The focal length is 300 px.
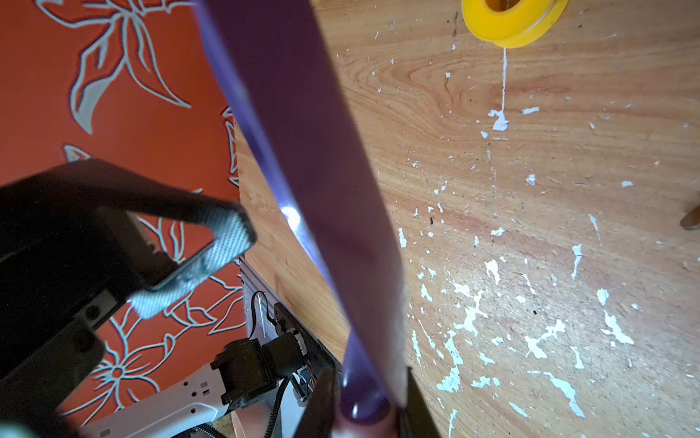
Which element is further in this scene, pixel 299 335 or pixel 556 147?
pixel 299 335

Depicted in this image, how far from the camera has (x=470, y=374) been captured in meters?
0.270

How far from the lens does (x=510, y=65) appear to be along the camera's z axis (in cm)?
19.7

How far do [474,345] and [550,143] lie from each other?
0.556 ft

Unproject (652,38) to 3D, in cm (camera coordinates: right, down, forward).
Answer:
(15.5, -8.6, 14.2)

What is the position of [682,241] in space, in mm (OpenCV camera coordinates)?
(175, 11, 147)

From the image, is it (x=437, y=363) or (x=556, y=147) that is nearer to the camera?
(x=556, y=147)

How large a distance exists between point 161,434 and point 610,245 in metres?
0.510

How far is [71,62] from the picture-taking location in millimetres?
507

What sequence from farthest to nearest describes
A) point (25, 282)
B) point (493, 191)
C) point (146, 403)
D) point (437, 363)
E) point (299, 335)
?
1. point (299, 335)
2. point (146, 403)
3. point (437, 363)
4. point (493, 191)
5. point (25, 282)

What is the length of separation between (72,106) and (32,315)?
57.0 centimetres

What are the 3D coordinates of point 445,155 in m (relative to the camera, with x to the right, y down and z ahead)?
(0.082, -0.051, 0.250)

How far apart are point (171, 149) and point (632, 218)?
2.337 feet

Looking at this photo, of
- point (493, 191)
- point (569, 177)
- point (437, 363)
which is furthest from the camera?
point (437, 363)

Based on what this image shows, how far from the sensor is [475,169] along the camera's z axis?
23.1cm

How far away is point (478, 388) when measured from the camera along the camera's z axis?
0.872ft

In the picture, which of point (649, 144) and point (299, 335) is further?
point (299, 335)

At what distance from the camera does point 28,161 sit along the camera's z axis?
51.0 centimetres

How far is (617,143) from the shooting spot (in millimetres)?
160

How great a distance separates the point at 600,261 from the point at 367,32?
10.65 inches

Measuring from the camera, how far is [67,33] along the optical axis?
0.495m

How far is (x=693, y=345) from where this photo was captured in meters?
0.150

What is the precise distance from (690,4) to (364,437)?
0.220m
